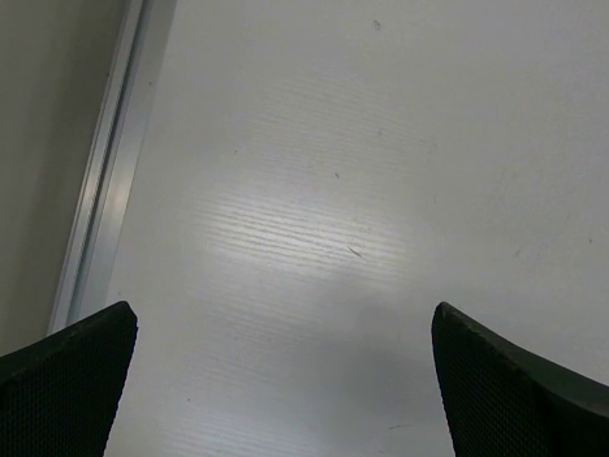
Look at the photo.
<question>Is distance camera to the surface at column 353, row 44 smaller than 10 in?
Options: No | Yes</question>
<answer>No</answer>
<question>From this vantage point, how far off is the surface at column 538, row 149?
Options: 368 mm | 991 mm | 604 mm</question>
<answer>368 mm</answer>
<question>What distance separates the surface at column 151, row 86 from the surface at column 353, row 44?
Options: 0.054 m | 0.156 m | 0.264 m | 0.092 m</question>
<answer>0.156 m</answer>
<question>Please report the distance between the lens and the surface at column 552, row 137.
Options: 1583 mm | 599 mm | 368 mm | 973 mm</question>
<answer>368 mm</answer>
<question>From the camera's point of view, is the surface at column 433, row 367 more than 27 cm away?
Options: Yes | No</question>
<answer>Yes</answer>
